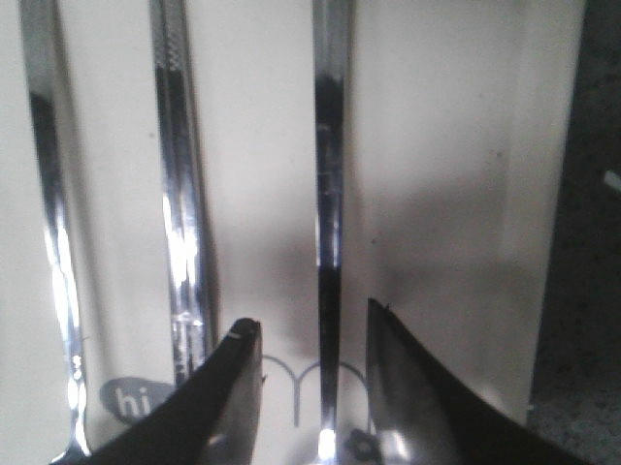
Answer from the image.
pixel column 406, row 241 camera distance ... 134 millimetres
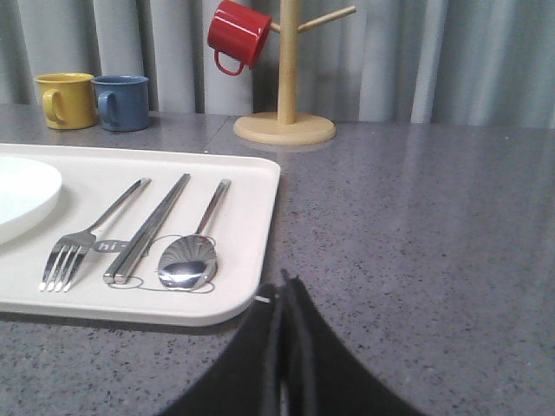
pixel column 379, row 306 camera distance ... 263 millimetres
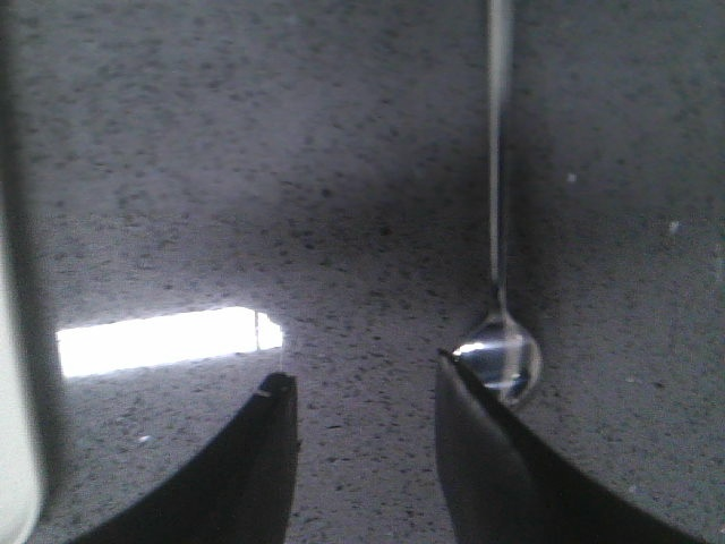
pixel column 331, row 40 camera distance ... 204 millimetres
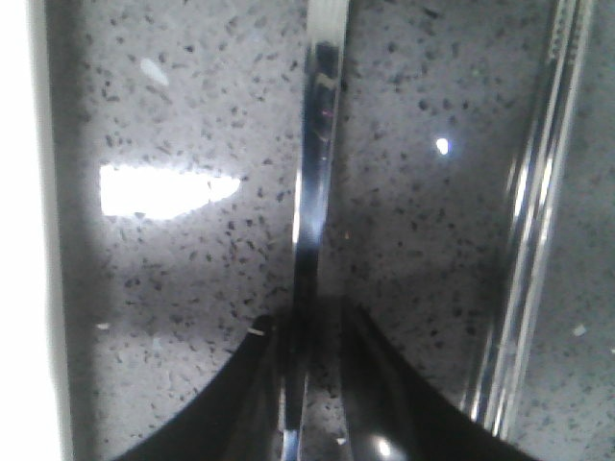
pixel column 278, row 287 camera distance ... 124 millimetres
